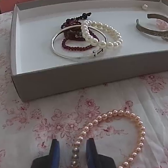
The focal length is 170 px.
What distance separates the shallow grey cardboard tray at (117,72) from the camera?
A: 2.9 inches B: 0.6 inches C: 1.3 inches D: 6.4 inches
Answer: D
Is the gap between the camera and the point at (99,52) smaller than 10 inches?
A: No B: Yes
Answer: B
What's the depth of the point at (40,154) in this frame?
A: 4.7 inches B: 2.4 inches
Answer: A
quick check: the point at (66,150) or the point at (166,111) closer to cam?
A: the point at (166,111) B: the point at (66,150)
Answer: B
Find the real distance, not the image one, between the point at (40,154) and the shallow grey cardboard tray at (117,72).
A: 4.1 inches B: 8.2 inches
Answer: A
